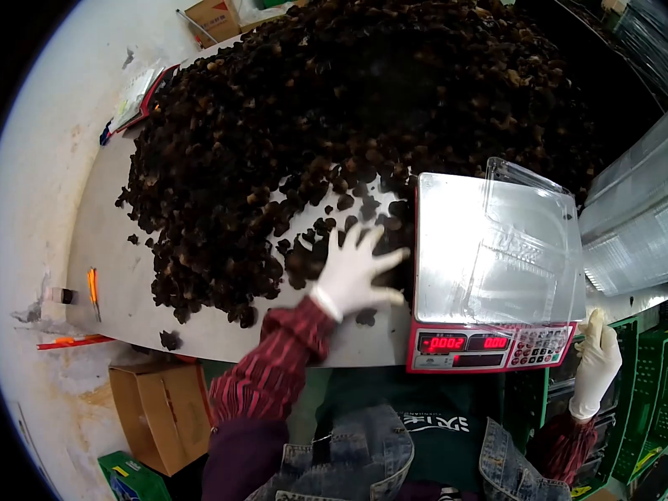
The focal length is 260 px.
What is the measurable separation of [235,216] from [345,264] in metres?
0.261

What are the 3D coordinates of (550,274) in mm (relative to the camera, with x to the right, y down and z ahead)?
(321, 32, 281)

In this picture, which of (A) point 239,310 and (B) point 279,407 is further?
(A) point 239,310

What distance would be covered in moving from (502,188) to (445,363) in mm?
294

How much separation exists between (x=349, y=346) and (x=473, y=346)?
0.210 m

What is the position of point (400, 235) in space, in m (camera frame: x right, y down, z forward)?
(0.112, -0.026, 0.425)

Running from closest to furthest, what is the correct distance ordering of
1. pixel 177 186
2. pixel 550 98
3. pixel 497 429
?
pixel 497 429
pixel 550 98
pixel 177 186

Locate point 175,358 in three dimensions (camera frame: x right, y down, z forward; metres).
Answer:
(-1.159, 0.724, 1.446)

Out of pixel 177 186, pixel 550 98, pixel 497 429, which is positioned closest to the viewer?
pixel 497 429

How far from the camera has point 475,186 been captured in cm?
34.3

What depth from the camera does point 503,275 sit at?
0.976ft

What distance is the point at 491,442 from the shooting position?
0.190 meters

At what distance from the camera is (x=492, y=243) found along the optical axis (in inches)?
12.23

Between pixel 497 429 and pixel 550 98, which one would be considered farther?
pixel 550 98

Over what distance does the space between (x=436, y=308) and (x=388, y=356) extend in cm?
14.8

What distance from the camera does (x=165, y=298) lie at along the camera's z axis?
50.0 centimetres

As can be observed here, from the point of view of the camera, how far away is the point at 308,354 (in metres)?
0.331

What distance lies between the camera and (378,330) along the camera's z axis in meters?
0.415

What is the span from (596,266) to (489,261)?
295mm

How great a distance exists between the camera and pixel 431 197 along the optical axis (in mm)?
346

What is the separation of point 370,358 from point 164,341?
0.473 metres

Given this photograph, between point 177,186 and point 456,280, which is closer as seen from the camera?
point 456,280

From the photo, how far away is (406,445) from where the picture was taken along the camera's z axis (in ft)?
0.671
